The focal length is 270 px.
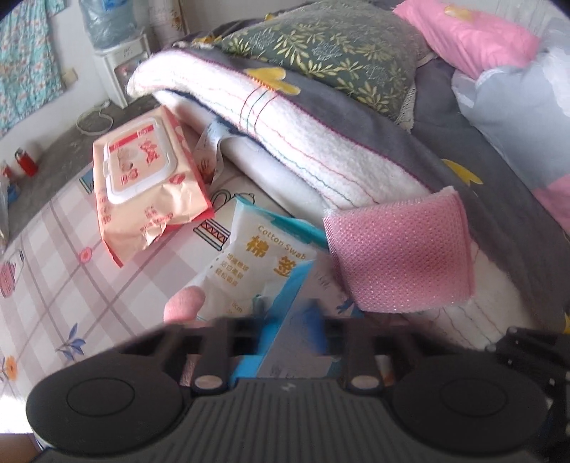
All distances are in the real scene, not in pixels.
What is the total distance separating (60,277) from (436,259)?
357 mm

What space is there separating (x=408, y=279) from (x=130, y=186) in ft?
0.776

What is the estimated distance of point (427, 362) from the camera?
6.3 cm

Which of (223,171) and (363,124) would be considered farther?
(223,171)

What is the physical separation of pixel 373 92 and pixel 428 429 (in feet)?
1.003

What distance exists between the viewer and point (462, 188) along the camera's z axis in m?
0.204

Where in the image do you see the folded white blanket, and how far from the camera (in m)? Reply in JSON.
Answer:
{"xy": [303, 142], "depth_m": 0.211}

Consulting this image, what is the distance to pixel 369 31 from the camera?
0.292 meters

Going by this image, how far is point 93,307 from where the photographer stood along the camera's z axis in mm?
204

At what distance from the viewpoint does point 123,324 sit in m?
0.199

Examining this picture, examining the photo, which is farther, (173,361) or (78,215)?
(78,215)

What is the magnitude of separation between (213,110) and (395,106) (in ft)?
0.695

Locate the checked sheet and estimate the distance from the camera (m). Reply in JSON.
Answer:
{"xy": [71, 285], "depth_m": 0.212}

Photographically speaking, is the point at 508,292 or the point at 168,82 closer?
the point at 508,292

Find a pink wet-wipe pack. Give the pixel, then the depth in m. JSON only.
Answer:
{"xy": [142, 185], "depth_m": 0.206}

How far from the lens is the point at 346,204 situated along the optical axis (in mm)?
203

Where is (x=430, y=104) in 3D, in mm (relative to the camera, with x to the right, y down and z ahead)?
(203, -192, 303)

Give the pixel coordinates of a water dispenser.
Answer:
(118,53)

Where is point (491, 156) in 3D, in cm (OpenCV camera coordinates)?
(27.5, -11.3, 26.7)

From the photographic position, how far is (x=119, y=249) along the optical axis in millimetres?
202

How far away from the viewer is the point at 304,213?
242 millimetres

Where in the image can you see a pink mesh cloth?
(398,256)

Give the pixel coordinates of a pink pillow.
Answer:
(473, 36)
